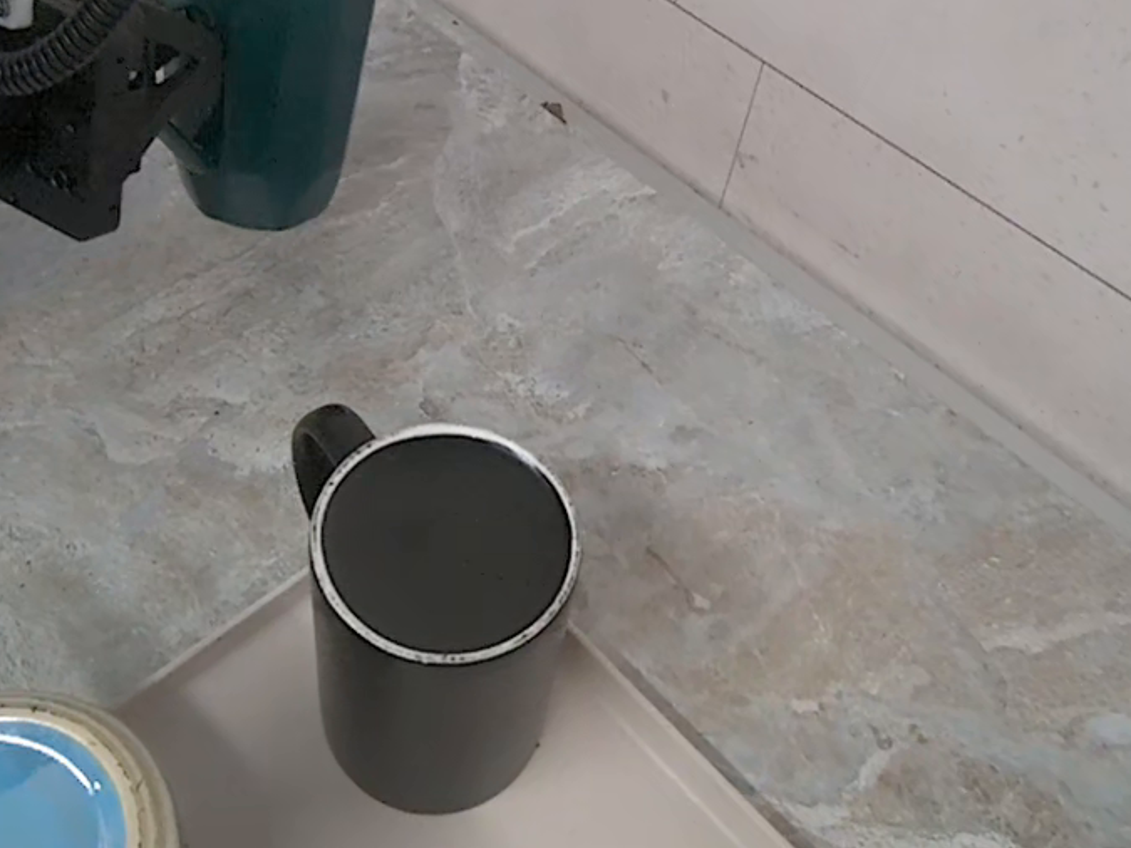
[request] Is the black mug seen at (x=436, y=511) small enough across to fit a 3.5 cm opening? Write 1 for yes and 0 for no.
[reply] 0
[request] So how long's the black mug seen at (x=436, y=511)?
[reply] 11.7 cm.
